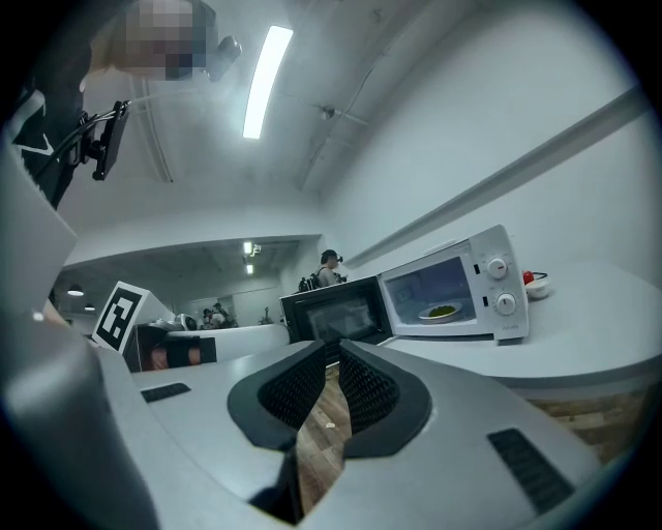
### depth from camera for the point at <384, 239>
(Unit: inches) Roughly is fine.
76 inches

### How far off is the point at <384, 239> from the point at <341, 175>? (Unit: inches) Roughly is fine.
53 inches

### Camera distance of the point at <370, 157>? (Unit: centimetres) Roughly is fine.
184 centimetres

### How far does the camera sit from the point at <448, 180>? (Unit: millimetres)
1144 millimetres

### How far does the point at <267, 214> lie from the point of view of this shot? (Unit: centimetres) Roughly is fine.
244 centimetres

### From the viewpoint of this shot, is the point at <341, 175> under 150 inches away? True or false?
true

